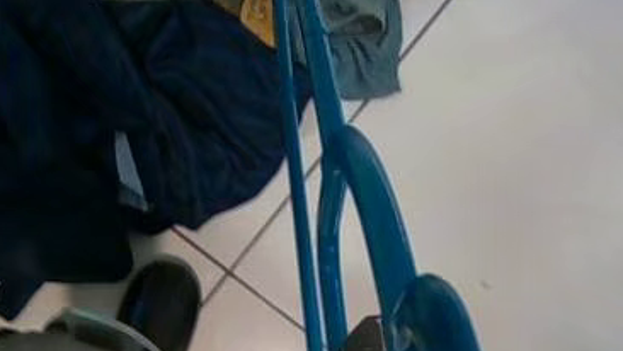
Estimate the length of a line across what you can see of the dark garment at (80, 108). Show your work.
Actual size ≈ 26.7 cm
Endpoints: (24, 304), (111, 1)
Size in pixels = √((111 − 24)² + (304 − 1)²) = 315 px
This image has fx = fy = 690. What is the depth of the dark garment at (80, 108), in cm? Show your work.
Distance from the camera = focal length × actual size / size in pixels = 690 × 26.7 / 315 = 58.5 cm
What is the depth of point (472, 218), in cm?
67.7
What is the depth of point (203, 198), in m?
0.607
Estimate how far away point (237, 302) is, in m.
0.654
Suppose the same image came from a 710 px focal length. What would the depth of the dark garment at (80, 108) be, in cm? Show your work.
Distance from the camera = focal length × actual size / size in pixels = 710 × 26.7 / 315 = 60.2 cm
